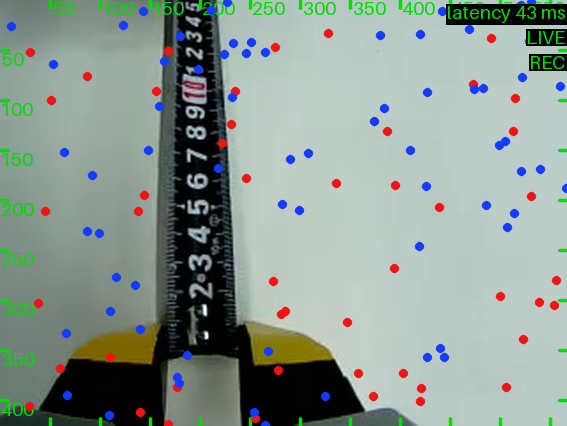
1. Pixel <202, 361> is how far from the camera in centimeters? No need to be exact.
approx. 13cm
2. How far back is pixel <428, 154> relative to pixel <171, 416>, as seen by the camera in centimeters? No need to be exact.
approx. 5cm
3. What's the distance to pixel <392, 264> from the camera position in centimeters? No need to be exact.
approx. 15cm
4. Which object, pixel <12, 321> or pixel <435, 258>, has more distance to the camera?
pixel <435, 258>
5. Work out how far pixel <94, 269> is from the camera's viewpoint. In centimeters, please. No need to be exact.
approx. 13cm
